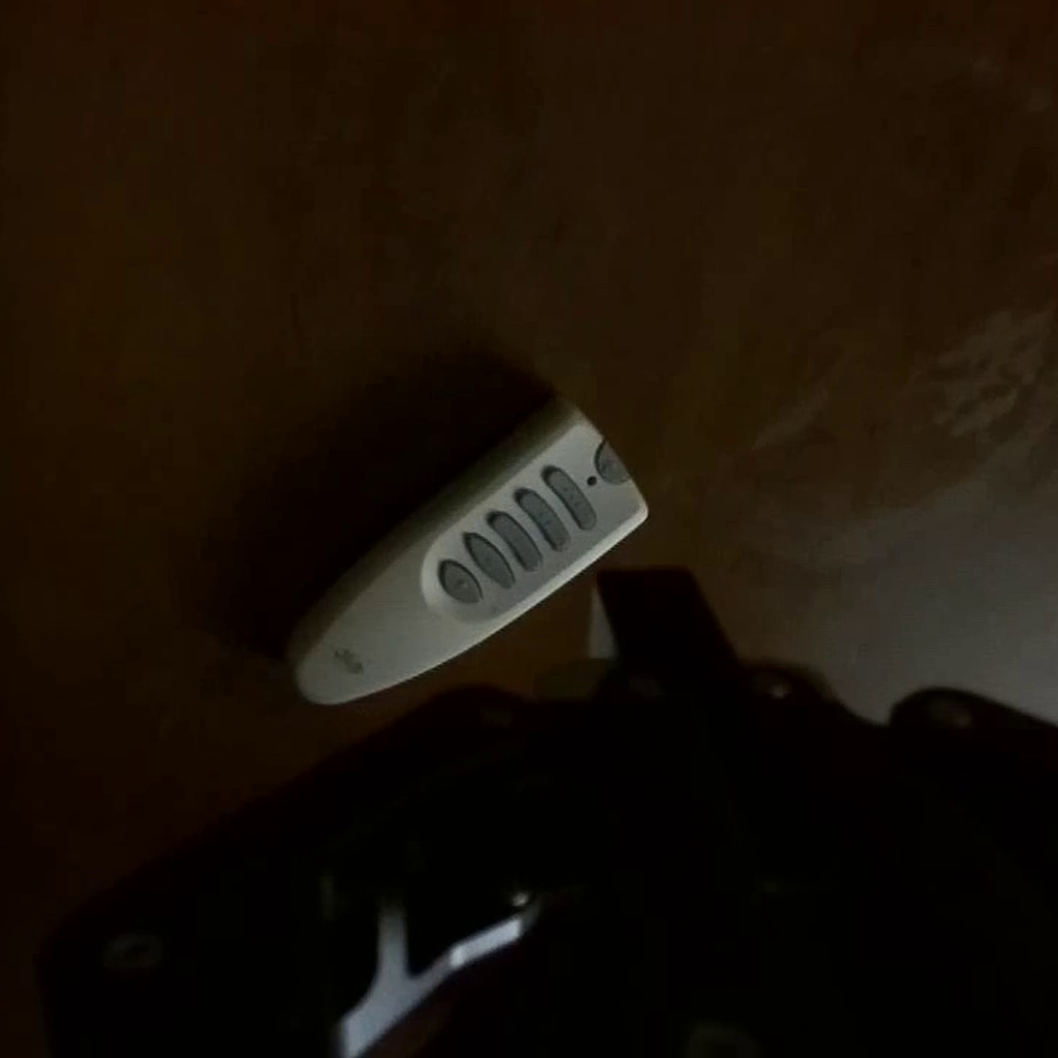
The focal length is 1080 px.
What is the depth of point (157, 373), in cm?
33.7
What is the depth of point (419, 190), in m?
0.33
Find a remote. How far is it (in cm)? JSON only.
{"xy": [545, 504], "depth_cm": 35.5}
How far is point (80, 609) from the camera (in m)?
0.36
